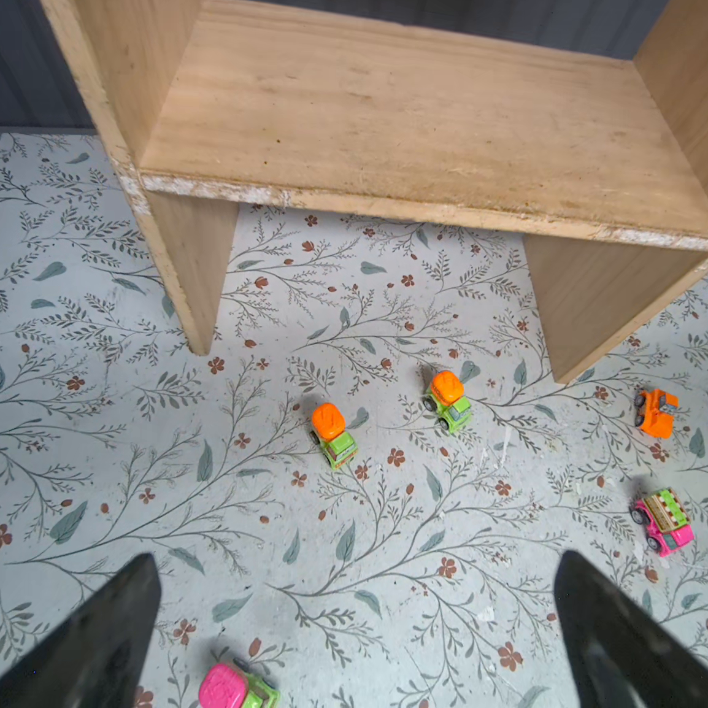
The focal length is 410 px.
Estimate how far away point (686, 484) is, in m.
0.416
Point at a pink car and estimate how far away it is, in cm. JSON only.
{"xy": [656, 512], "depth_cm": 37.2}
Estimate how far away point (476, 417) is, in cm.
42.3
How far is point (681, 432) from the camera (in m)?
0.444
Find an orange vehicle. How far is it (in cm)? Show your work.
Position in the image: (656, 402)
Edges: (649, 434), (660, 389)
Size in pixels = √((660 - 649)² + (434 - 389)²) = 46 px
Actual size ≈ 4.6 cm
Distance from the camera = focal length · actual size / size in pixels = 410 · 4.6 / 46 = 41.0 cm
